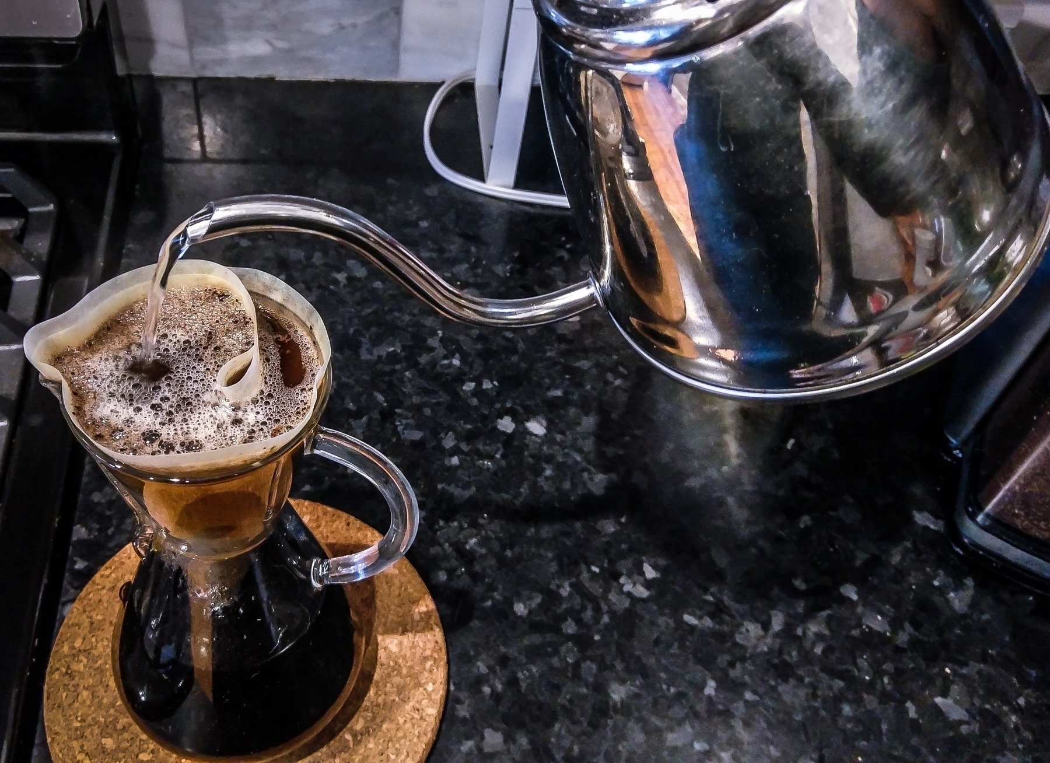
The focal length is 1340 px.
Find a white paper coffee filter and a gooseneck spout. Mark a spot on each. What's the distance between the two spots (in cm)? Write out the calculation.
White paper coffee filter: pixel (237, 391), depth ≈ 50.1 cm
Gooseneck spout: pixel (378, 255), depth ≈ 48.8 cm
Offset across the image ≈ 7.3 cm
Depth offset = 50.1 − 48.8 = 1.3 cm
Distance = √(offset across the image² + depth offset²) = √(7.3² + 1.3²) = 7.4 cm
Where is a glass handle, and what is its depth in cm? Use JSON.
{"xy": [394, 500], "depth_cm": 55.6}
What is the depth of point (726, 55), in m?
0.40
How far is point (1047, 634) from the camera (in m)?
0.67
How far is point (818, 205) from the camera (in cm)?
41.6
